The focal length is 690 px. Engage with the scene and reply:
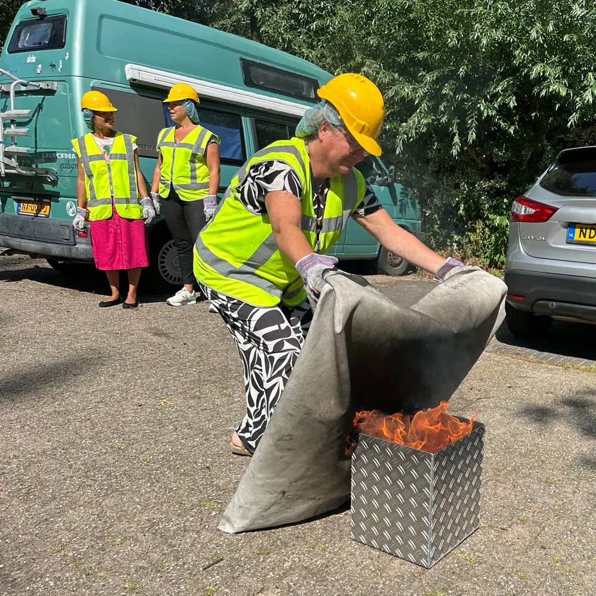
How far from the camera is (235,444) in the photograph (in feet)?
11.8

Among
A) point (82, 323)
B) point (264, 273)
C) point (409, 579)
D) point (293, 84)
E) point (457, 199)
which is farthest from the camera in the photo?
point (457, 199)

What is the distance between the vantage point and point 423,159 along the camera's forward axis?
37.3 feet

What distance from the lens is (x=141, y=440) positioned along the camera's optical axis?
12.5 ft

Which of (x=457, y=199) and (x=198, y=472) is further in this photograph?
(x=457, y=199)

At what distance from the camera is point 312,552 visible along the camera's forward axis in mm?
2732

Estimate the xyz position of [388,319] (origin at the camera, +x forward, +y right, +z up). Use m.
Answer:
(2.41, 0.32, -0.07)

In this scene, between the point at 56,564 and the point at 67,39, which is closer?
the point at 56,564

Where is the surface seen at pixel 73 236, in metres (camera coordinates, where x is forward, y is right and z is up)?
(7.10, -2.32, 0.64)

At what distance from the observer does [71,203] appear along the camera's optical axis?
715 centimetres

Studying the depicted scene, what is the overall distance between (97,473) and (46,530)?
547 millimetres

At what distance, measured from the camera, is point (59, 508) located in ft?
10.0

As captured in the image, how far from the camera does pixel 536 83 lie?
9.42 metres

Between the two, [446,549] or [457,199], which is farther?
[457,199]

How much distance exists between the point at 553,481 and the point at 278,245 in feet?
6.23

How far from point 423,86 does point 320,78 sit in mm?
1581

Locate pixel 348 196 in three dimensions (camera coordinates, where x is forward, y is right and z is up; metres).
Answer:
(3.19, 0.23, 0.47)

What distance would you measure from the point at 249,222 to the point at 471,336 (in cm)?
108

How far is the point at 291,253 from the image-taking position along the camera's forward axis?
262 centimetres

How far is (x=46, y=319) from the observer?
658 cm

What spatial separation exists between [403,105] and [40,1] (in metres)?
5.80

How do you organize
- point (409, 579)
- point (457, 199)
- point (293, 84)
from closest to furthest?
point (409, 579)
point (293, 84)
point (457, 199)

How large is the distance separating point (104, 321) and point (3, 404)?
230 centimetres
